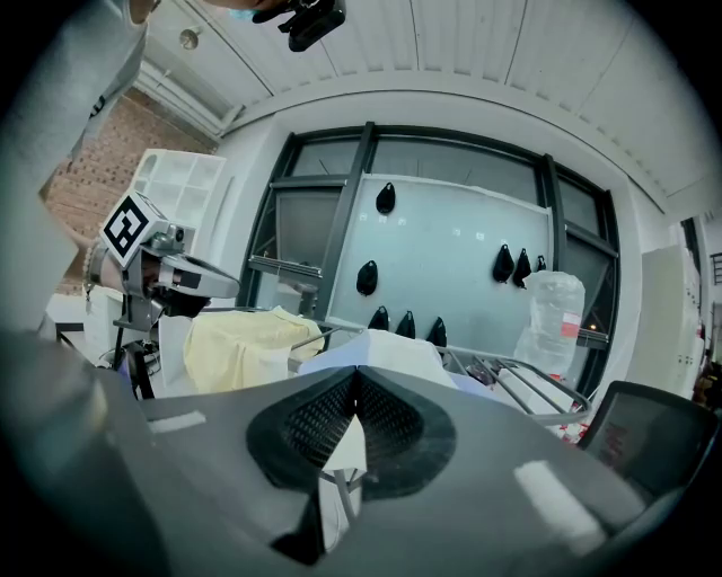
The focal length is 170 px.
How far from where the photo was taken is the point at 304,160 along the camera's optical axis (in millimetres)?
1590

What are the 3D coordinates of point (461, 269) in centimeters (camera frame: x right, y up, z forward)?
(70.7, 8.4, 105.8)

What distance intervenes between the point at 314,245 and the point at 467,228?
4.062ft

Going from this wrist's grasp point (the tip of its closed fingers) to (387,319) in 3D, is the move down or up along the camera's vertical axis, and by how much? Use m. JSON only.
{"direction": "down", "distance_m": 0.204}

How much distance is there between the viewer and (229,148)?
141.1cm

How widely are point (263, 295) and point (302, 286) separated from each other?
1.645 ft

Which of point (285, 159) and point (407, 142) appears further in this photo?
point (285, 159)

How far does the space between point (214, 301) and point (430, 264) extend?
1.76m

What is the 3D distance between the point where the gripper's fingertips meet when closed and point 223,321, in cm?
58.2

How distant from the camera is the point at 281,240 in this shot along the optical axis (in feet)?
5.24

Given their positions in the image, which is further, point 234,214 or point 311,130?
point 311,130

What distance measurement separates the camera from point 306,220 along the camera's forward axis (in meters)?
1.49

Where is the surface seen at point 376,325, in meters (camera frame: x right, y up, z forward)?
(0.121, -0.295, 1.141)

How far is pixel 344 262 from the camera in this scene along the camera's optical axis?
1284mm

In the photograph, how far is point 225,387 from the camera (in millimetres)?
331

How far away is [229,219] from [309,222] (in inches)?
28.23

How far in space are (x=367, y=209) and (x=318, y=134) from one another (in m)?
1.09

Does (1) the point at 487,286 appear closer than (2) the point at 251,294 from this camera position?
Yes

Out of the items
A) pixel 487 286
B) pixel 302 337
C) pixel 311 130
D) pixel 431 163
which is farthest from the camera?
pixel 311 130

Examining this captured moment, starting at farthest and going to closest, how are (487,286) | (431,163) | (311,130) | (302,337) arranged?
(311,130)
(431,163)
(487,286)
(302,337)

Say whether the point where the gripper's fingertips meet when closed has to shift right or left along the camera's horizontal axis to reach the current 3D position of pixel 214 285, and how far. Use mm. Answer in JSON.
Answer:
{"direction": "left", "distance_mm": 167}

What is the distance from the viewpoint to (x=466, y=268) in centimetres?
105.0

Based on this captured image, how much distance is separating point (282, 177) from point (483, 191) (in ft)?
5.77

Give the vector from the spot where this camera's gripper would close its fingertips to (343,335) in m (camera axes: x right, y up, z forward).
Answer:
(-0.117, -0.383, 1.246)

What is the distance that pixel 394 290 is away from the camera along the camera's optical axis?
117.3 cm

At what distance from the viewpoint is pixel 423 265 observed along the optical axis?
1130 mm

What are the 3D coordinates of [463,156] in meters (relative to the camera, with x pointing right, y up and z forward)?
(0.911, 1.101, 1.144)
